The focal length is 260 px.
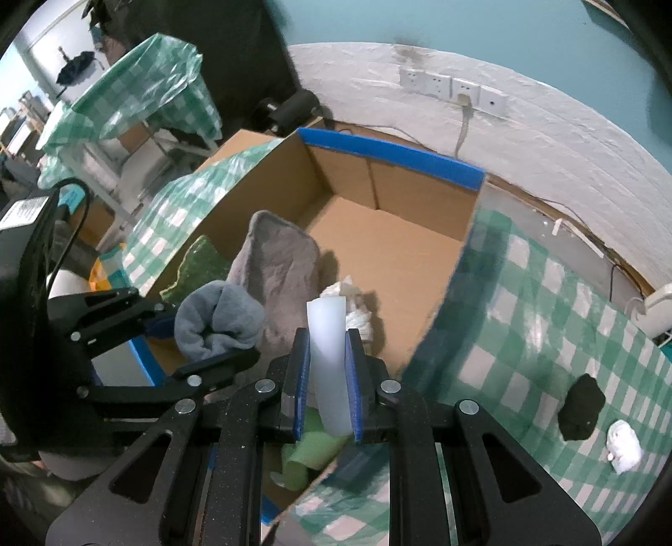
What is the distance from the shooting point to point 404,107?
726mm

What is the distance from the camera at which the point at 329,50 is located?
0.68m

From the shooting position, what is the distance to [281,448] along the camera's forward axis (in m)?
0.21

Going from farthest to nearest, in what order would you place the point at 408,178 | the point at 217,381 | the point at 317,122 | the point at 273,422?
the point at 317,122 → the point at 408,178 → the point at 217,381 → the point at 273,422

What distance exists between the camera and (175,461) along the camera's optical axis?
4.3 cm

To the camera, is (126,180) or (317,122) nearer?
(317,122)

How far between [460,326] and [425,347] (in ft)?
0.13

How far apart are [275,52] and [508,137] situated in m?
0.89

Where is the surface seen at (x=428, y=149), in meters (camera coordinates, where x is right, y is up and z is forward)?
(0.378, 0.448, 0.822)

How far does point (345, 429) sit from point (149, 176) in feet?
6.22

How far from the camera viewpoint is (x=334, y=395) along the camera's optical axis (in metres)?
0.11

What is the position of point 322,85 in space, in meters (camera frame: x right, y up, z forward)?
(-0.010, 0.756, 0.858)

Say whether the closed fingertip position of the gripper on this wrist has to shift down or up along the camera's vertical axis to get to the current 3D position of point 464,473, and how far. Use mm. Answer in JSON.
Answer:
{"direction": "down", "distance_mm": 17}

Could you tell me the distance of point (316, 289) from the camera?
10.50 inches

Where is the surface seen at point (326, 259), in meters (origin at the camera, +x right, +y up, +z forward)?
(0.002, 0.015, 0.313)

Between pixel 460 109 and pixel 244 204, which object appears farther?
pixel 460 109

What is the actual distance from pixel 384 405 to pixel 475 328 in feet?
0.61

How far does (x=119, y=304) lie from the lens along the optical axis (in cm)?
13.0

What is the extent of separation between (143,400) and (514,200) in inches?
37.61

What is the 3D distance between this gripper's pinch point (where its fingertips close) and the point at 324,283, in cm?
17.1

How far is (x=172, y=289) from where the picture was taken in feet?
0.73

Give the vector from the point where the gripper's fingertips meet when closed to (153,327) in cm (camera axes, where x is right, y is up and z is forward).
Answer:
(-10.7, 0.2, 0.3)

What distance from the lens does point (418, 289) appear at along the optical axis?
0.26 metres

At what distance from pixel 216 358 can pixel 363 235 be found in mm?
234

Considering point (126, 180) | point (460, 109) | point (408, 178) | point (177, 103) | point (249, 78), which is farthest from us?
point (126, 180)

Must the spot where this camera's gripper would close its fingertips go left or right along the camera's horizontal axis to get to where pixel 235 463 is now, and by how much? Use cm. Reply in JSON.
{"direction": "left", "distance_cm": 2.2}

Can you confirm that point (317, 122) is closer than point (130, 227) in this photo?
Yes
